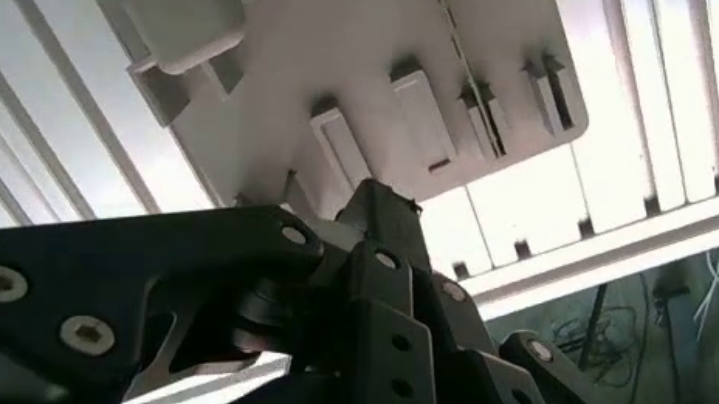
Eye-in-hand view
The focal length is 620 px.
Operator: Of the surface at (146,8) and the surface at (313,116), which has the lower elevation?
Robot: the surface at (313,116)
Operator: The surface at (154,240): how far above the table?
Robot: 9.9 inches
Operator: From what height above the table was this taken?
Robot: 13.2 inches
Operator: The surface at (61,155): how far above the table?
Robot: 0.0 inches
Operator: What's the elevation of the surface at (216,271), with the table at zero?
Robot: 9.8 inches
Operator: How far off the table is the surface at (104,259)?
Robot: 10.2 inches
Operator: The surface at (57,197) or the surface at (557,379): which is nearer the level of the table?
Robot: the surface at (57,197)
